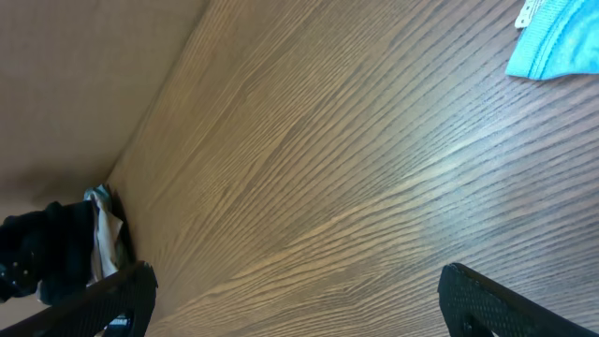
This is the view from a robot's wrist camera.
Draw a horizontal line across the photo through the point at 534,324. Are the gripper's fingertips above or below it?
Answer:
The gripper's fingertips appear above the point at 534,324 in the photo.
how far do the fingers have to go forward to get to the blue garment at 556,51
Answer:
Still 5.1 inches.
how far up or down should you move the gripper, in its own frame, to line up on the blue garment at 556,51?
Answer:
Move the gripper 2.3 inches up.
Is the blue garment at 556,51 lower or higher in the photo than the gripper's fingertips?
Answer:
In the photo, the blue garment at 556,51 appears higher than the gripper's fingertips.
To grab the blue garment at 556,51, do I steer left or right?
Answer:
Right, no doubt.
